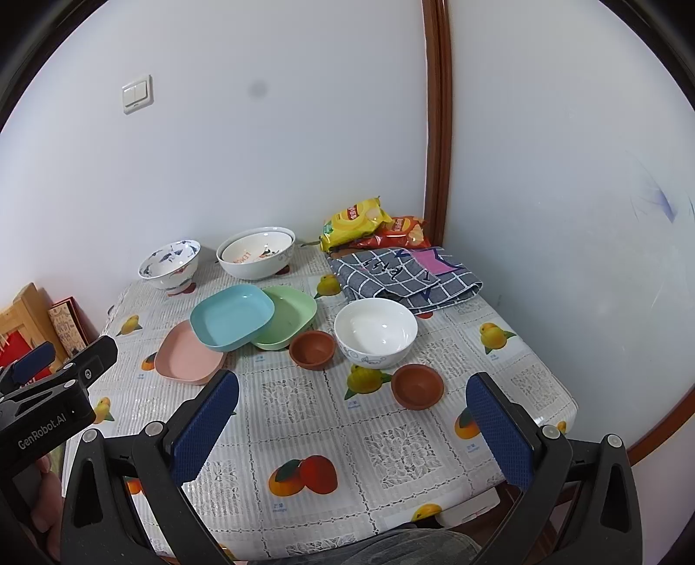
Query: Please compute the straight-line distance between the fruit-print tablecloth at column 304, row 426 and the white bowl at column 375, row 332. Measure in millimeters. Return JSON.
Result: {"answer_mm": 193}
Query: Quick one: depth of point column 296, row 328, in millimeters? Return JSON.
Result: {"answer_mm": 461}
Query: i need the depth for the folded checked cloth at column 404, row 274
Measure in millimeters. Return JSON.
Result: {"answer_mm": 545}
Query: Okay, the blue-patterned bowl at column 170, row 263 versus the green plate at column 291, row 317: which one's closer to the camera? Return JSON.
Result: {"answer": "green plate"}
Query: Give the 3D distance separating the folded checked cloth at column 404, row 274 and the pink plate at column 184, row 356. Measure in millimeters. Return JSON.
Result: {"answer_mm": 455}
